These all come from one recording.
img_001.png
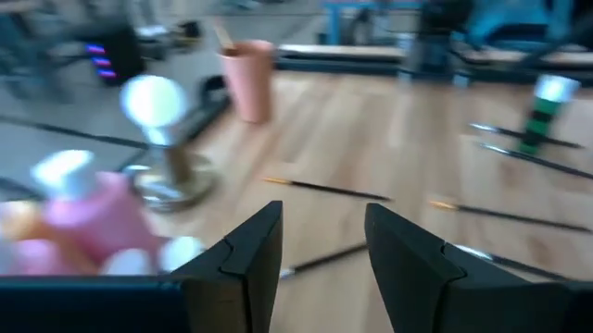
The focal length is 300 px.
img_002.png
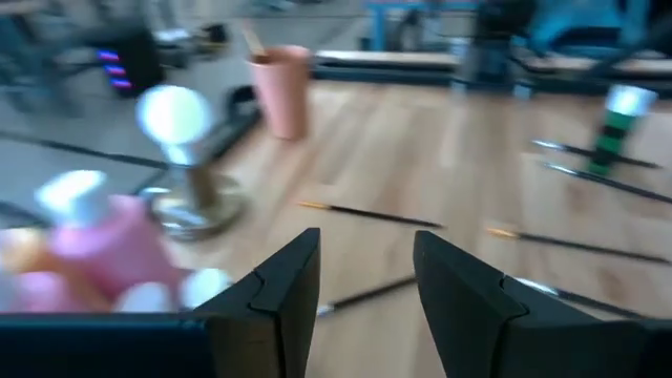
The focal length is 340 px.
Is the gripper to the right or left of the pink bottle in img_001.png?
right
